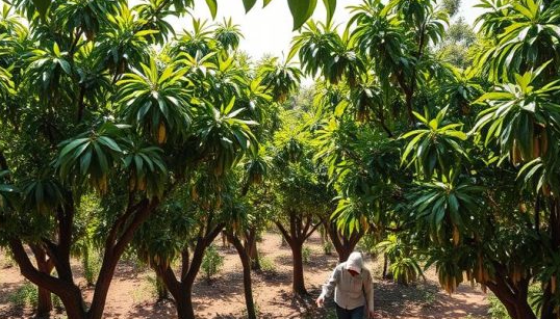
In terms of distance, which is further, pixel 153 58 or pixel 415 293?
pixel 415 293

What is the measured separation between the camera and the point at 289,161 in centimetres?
852

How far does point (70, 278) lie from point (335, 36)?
3817mm

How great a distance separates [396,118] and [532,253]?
2013 millimetres

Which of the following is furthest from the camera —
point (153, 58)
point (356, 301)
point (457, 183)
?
point (356, 301)

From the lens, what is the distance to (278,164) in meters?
8.41

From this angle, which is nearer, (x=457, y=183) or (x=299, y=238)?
(x=457, y=183)

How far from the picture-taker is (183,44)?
18.0 ft

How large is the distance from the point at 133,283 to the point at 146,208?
9236 millimetres

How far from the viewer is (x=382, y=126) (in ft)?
16.0

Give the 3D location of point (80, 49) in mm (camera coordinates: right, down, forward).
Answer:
(-2186, -1187, 4571)

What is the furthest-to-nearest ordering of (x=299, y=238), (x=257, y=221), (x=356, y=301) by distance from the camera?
(x=299, y=238), (x=257, y=221), (x=356, y=301)

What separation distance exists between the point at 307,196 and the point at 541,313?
469 cm

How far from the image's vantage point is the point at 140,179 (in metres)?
3.13

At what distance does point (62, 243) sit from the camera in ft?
13.9

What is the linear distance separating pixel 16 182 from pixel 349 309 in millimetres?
4921

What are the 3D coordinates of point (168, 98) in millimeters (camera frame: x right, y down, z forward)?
(-895, -473, 3330)

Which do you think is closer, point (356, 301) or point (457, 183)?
point (457, 183)

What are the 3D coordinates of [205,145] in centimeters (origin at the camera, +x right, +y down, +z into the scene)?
(-65, -11, 363)

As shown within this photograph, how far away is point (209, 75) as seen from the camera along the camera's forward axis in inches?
169

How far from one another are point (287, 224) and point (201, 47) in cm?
808

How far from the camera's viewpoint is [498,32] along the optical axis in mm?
4011

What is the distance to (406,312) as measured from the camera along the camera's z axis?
967 cm
